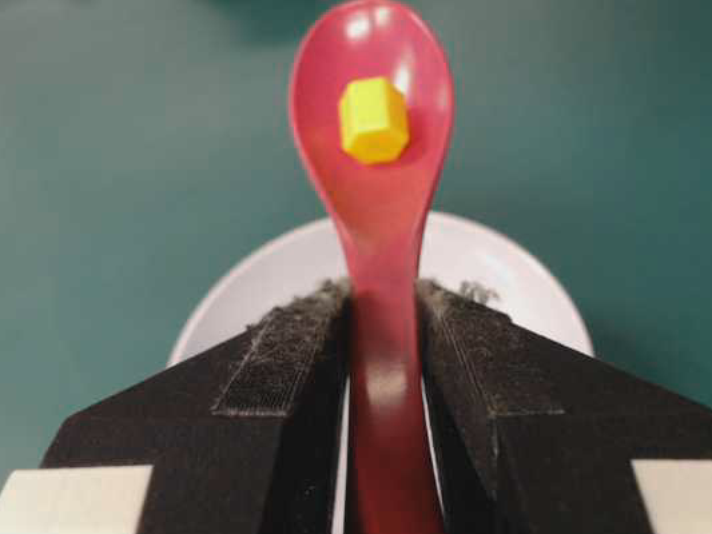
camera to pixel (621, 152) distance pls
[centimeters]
41.8 cm

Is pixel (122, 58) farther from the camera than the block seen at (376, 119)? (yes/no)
yes

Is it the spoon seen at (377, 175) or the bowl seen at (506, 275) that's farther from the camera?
the bowl

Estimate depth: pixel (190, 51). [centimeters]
51.2 cm

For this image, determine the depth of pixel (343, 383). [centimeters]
13.1 cm

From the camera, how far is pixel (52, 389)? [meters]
0.394 m

